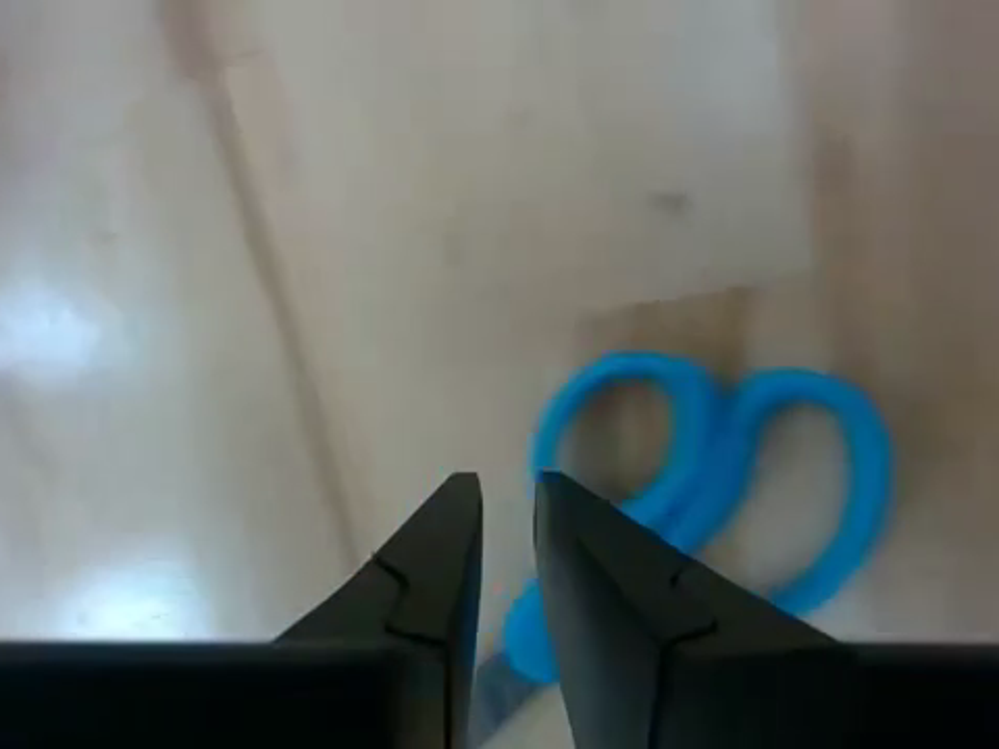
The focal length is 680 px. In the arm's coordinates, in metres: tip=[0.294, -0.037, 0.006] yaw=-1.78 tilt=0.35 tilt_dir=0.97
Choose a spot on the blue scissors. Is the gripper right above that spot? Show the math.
Blue scissors: pixel (685, 506)
Where the gripper would land: (539, 457)
Error right in the picture ≈ 0.028 m
Error up in the picture ≈ -0.004 m
Picture right, in the arm's axes = (cos(yaw), sin(yaw)) = (cos(-1.78), sin(-1.78)) = (-0.208, -0.978)
Picture up, in the arm's axes = (-sin(yaw), cos(yaw)) = (0.978, -0.208)
Move = error right * picture right + error up * picture up = 0.028 * (-0.208, -0.978) + (-0.004) * (0.978, -0.208) = (-0.010, -0.027) m
Target = tip + move = (0.294, -0.037) + (-0.010, -0.027) = (0.284, -0.064) m
Distance to move = sqrt((-0.010)^2 + (-0.027)^2) = 0.029 m
Lined up (within 0.02 m)? 0.029 >= 0.02, so no
